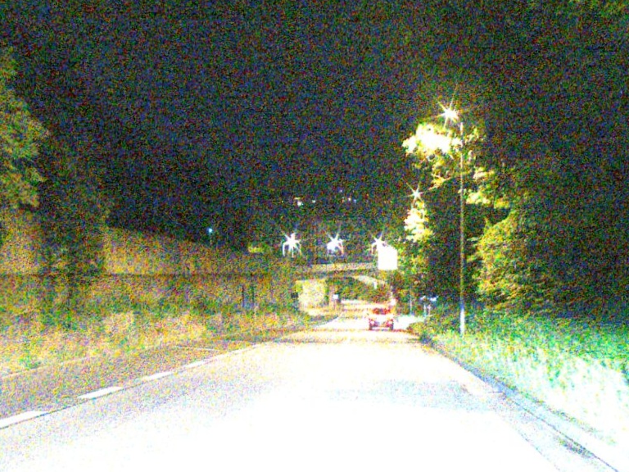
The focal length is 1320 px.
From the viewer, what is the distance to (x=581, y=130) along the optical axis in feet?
96.0

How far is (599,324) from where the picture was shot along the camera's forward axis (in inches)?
1152

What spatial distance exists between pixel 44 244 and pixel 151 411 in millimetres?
27646

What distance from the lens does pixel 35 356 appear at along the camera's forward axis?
30.7 metres

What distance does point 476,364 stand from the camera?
1308 inches

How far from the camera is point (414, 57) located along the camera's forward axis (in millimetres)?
33301

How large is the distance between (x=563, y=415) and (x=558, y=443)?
219cm

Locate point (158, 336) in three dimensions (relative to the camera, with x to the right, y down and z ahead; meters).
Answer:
(-6.19, 3.83, 53.26)

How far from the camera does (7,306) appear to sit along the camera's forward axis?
1350 inches

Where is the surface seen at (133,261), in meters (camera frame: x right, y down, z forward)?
(-8.60, 1.19, 63.81)

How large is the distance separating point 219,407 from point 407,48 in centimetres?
1476

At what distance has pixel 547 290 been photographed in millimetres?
37533

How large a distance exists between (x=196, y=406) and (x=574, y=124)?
1168 centimetres

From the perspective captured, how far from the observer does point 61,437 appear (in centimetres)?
1568

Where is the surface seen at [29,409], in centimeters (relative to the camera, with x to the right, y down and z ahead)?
(-417, 243, 1964)

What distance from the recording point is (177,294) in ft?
253
